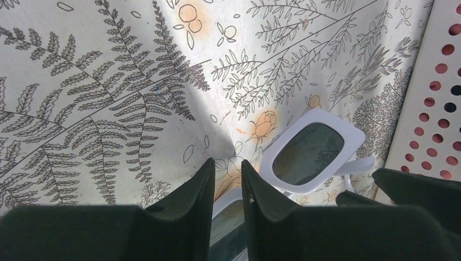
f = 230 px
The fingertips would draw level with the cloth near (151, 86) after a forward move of 1.1 cm.
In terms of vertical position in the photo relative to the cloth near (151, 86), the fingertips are further down.
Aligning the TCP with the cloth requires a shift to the left.
